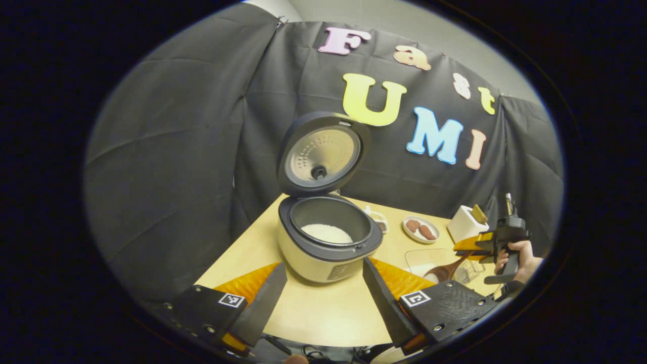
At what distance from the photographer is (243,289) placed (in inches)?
3.19

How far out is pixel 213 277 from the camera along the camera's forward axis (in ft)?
0.906

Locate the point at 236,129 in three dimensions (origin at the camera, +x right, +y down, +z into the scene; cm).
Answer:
(-48.6, -36.5, 74.7)

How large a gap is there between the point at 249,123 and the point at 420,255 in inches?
44.21

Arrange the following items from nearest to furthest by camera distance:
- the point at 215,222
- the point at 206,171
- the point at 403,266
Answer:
the point at 403,266 → the point at 206,171 → the point at 215,222

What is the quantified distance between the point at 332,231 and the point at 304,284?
215 mm

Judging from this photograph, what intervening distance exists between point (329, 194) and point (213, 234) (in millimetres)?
728

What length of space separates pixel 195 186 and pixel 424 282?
858 mm

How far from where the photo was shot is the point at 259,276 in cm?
10.4

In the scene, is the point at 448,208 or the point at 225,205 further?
the point at 448,208

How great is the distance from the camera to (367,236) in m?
0.351

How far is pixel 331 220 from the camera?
0.531 m

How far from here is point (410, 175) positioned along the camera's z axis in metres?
0.864

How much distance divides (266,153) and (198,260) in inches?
32.13

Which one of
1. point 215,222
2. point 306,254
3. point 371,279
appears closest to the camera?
point 371,279

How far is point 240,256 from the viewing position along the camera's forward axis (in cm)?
38.0

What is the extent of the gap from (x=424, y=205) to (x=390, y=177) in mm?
356

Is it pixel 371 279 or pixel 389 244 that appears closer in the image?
pixel 371 279

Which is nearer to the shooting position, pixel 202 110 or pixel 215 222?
pixel 202 110

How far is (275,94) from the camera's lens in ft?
2.399

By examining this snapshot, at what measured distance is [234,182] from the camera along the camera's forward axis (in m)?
0.923

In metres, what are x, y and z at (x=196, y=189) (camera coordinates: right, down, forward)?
(-0.614, 0.014, 0.599)

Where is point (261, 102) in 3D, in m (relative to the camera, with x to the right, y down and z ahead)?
(-0.361, -0.544, 0.750)
